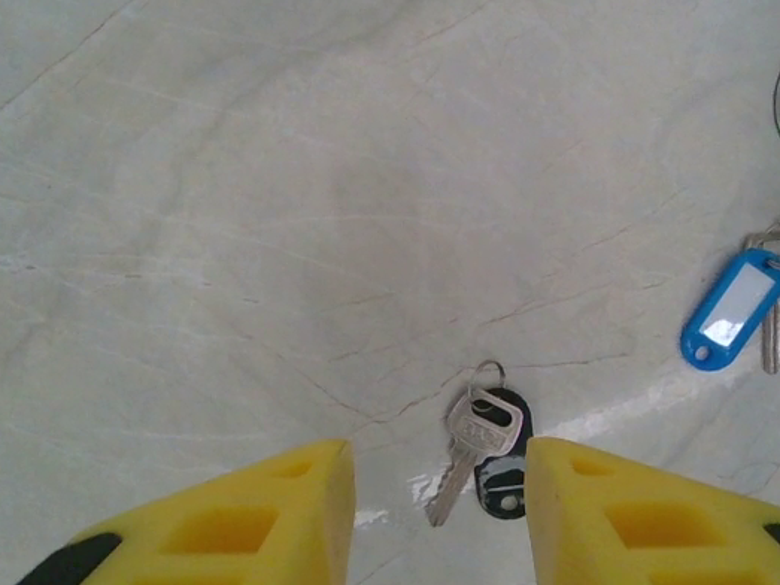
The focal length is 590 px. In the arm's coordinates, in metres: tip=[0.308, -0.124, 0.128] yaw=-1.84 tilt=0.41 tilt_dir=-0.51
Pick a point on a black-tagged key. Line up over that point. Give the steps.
Black-tagged key: pixel (500, 475)
Going straight down, the gripper lands at: (403, 332)
Offset right in the picture ≈ 0.034 m
Offset up in the picture ≈ -0.052 m
Picture right, in the arm's axes = (cos(yaw), sin(yaw)) = (cos(-1.84), sin(-1.84)) = (-0.266, -0.964)
Picture up, in the arm's axes = (-sin(yaw), cos(yaw)) = (0.964, -0.266)
Move = offset right × picture right + offset up × picture up = 0.034 × (-0.266, -0.964) + (-0.052) × (0.964, -0.266) = (-0.059, -0.019) m
Goal = tip + move = (0.308, -0.124) + (-0.059, -0.019) = (0.249, -0.143) m
Distance to move = √((-0.059)² + (-0.019)²) = 0.062 m
Lined up already (within 0.02 m)? 0.062 ≥ 0.02, so no
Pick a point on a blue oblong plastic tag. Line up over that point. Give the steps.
Blue oblong plastic tag: pixel (749, 285)
Going straight down, the gripper lands at: (403, 332)
Offset right in the picture ≈ 0.125 m
Offset up in the picture ≈ 0.015 m
Picture right, in the arm's axes = (cos(yaw), sin(yaw)) = (cos(-1.84), sin(-1.84)) = (-0.266, -0.964)
Picture up, in the arm's axes = (-sin(yaw), cos(yaw)) = (0.964, -0.266)
Move = offset right × picture right + offset up × picture up = 0.125 × (-0.266, -0.964) + 0.015 × (0.964, -0.266) = (-0.019, -0.124) m
Goal = tip + move = (0.308, -0.124) + (-0.019, -0.124) = (0.289, -0.248) m
Distance to move = √((-0.019)² + (-0.124)²) = 0.125 m
Lined up already (within 0.02 m)? 0.125 ≥ 0.02, so no
